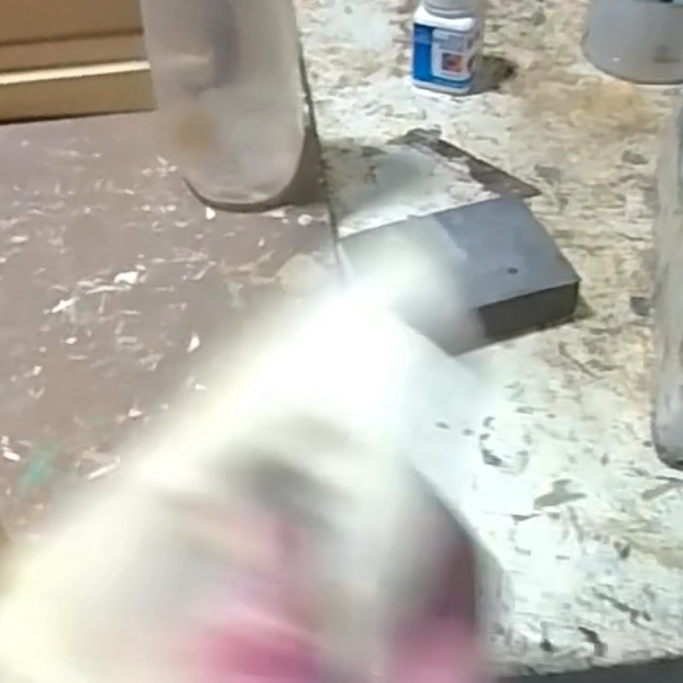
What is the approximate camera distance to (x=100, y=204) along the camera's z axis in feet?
1.59

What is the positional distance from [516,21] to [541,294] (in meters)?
0.29

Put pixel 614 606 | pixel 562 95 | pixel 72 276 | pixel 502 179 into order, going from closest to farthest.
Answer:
1. pixel 614 606
2. pixel 72 276
3. pixel 502 179
4. pixel 562 95

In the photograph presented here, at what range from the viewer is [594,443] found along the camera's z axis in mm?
386

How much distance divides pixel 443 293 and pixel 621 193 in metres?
0.15

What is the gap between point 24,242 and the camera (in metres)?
0.47

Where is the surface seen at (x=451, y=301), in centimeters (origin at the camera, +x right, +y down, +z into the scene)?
(5.2, -1.9, 41.7)

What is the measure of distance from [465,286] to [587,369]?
6.8cm

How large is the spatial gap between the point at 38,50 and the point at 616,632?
43.6cm

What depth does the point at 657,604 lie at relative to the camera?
0.34m

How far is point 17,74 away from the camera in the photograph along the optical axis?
0.52m

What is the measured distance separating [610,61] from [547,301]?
237 mm

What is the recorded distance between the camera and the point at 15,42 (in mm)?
509

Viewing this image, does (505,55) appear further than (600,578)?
Yes

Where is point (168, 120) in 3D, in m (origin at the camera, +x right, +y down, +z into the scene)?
(-0.104, -0.134, 0.524)

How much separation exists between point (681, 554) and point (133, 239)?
0.30 meters

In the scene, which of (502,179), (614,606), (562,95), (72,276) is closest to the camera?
(614,606)

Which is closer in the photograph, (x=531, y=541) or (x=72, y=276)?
(x=531, y=541)

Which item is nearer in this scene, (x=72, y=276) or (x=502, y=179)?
(x=72, y=276)

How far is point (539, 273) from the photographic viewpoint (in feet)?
1.38

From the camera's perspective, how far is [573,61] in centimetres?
58.4

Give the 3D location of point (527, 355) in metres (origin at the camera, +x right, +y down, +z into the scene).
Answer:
(0.088, 0.006, 0.420)

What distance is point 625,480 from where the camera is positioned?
1.225 feet
